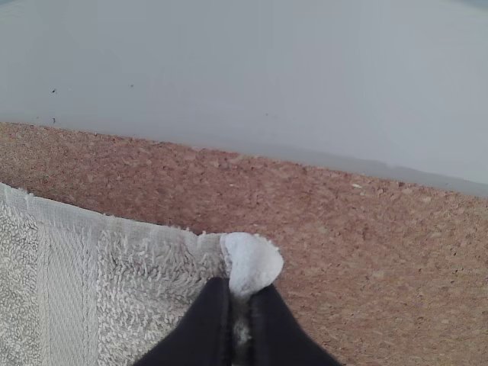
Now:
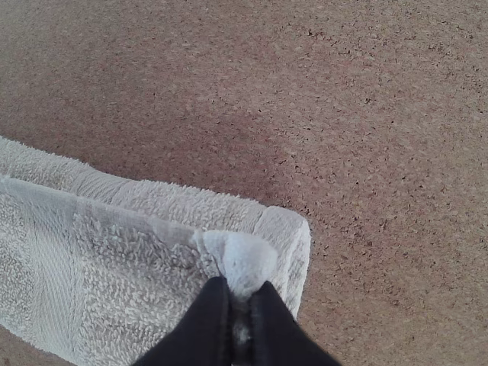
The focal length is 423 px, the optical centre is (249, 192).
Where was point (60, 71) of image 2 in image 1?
out of view
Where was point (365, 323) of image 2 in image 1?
out of view
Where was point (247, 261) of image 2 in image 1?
moved
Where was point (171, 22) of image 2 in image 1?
out of view
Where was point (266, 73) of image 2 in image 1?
out of view
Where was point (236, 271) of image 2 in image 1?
moved
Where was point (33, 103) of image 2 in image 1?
out of view
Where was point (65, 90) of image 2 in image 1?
out of view
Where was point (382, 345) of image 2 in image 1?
out of view
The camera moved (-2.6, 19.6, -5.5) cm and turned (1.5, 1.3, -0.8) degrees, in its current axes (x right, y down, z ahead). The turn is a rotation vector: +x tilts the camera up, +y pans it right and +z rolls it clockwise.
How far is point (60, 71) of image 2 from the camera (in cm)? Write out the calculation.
In image 1: out of view, so can't triangulate
Depth ≈ 18.1 cm
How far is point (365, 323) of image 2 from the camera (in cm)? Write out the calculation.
In image 1: out of view, so can't triangulate
Depth ≈ 14.6 cm
